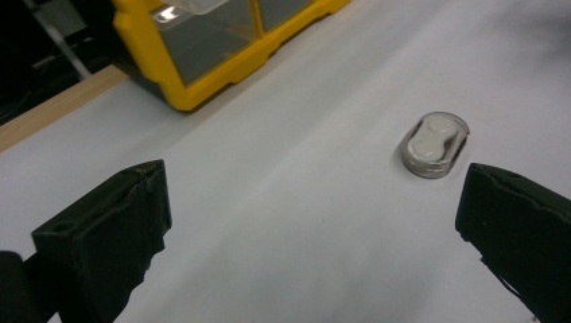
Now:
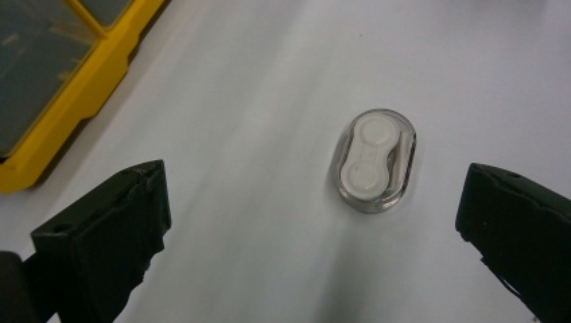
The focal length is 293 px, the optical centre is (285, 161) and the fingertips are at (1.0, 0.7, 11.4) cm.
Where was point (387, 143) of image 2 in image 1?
[446, 133]
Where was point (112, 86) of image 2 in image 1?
[253, 69]
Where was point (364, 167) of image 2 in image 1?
[426, 142]
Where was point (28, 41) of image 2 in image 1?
[210, 32]
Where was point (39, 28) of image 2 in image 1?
[219, 27]
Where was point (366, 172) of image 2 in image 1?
[427, 145]
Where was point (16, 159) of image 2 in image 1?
[191, 90]
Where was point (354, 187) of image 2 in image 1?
[416, 152]
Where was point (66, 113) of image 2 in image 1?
[222, 76]
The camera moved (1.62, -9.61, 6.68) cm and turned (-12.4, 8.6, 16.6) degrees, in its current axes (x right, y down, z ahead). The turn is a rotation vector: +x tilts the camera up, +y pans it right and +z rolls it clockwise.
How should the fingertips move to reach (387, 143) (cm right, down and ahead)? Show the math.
Same point in image 1: (446, 133)
Lens distortion: small
Corrected for the turn = (446, 133) rotated by (12.4, -8.6, -16.6) degrees = (378, 32)
Shift in y = 32 - 143 = -111 px
Pixels from centre = 32 - 161 = -129 px
Depth = (focal length × move down - pixels from centre × move ahead) / shift = (293 × (-9.61) - (-129) × 6.68) / (-111) = (-2815.73 - (-861.72)) / (-111) = -1954.01 / (-111) = 17.6 cm
Right of the camera = (x - centre x) × depth / focal length = (387 - 285) × 17.6 / 293 = 6.1 cm
Down from the camera = (y - centre y) × depth / focal length = (143 - 161) × 17.6 / 293 = -1.1 cm
From the fingertips = (right, down, depth) - fingertips = (6.1, -1.1, 17.6) - (1.0, 0.7, 11.4) = (5.1, -1.8, 6.2) cm
Is that point where the fingertips would close? no
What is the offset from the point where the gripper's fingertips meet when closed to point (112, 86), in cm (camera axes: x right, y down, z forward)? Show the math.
Same point in image 1: (253, 69)
Lens distortion: small
Corrected for the turn = (253, 69) rotated by (12.4, -8.6, -16.6) degrees = (164, 11)
Shift in y = 11 - 86 = -75 px
Pixels from centre = 11 - 161 = -150 px
Depth = (focal length × move down - pixels from centre × move ahead) / shift = (293 × (-9.61) - (-150) × 6.68) / (-75) = (-2815.73 - (-1002)) / (-75) = -1813.73 / (-75) = 24.2 cm
Right of the camera ≈ -14.4 cm
Down from the camera ≈ -6.3 cm
From the fingertips = (right, down, depth) - fingertips = (-14.4, -6.3, 24.2) - (1.0, 0.7, 11.4) = (-15.4, -7.0, 12.8) cm
Is that point where the fingertips would close? no
